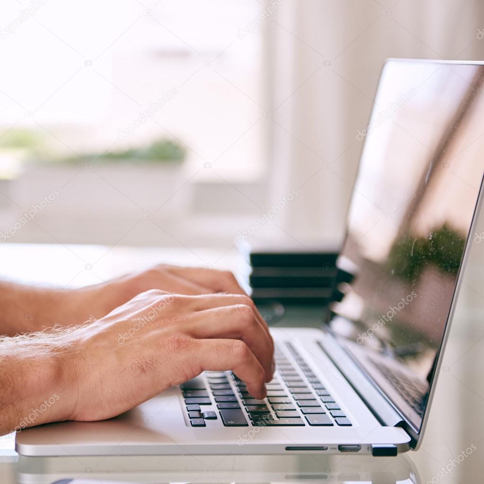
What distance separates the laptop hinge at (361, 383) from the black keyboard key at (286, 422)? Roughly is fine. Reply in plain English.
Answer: About 11 cm, straight-line.
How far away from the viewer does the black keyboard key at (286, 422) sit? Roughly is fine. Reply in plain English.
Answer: Approximately 58 cm.
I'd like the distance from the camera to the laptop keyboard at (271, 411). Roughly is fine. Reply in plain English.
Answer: The depth is 60 cm.
